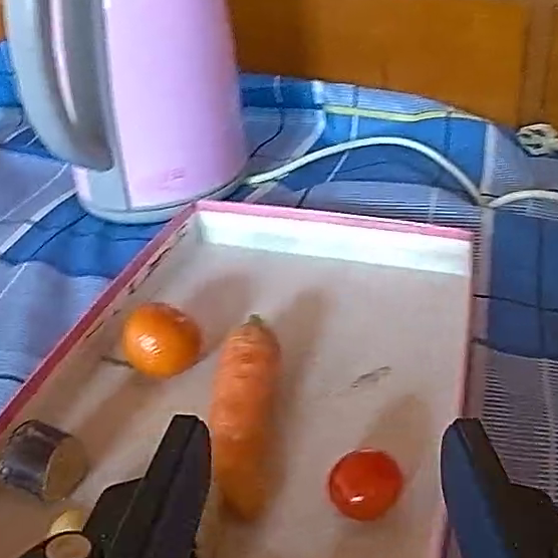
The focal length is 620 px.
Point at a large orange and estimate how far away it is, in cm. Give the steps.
Position in the image: (158, 332)
Endpoints: (121, 340), (200, 340)
Span in the image = 200 − 121 = 79 px
True span ≈ 3.9 cm
Distance = focal length × true span ÷ span in the image = 620 × 3.9 ÷ 79 = 30.6 cm
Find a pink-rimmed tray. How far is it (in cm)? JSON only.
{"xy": [364, 300], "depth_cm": 35.5}
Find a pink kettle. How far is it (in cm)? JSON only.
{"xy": [118, 33], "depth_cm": 36.5}
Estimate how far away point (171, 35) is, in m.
0.38
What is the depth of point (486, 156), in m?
0.53
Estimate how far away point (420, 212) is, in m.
0.43
